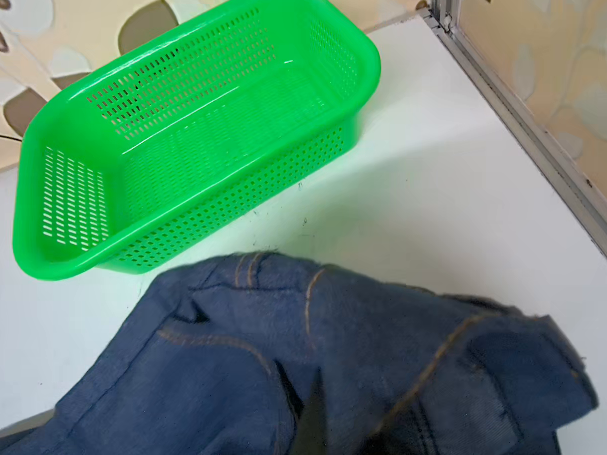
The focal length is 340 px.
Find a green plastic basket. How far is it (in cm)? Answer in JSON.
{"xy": [207, 120], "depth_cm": 47.0}
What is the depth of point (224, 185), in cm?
28.9
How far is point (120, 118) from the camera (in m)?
0.446
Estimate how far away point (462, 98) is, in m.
0.405
